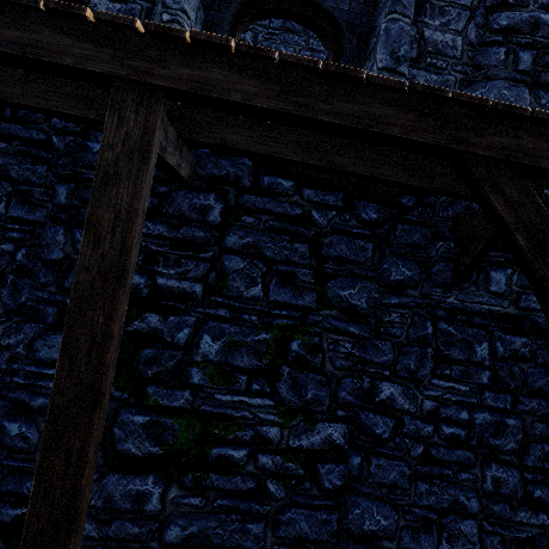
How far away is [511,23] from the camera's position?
5.25 meters

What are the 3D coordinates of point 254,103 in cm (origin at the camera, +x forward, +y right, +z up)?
(258, -14, 120)

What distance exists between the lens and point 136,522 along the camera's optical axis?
4566mm

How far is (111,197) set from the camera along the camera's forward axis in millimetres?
2625

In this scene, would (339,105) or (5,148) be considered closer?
(339,105)

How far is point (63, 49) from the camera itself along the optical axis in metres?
2.48

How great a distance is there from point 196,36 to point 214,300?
317 centimetres

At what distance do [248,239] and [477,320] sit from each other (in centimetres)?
330

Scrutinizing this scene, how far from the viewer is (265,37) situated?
509 inches

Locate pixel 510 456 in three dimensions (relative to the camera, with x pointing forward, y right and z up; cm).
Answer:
(502, 300, -229)

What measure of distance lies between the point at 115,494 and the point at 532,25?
8354 millimetres

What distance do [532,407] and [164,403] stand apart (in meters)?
4.69

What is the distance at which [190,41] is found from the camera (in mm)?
2506

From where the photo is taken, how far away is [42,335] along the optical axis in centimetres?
468

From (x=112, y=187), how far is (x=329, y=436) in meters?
3.99

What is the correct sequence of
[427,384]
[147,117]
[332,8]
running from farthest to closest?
1. [332,8]
2. [427,384]
3. [147,117]

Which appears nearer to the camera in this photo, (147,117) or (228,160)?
(147,117)

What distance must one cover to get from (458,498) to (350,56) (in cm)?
659

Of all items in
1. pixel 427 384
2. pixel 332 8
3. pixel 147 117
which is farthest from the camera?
pixel 332 8

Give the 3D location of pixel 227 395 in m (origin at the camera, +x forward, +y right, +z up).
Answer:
(4.89, -0.58, -1.47)

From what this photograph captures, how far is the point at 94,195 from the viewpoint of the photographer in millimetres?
2608

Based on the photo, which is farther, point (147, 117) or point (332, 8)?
point (332, 8)

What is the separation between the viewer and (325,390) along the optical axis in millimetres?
5033
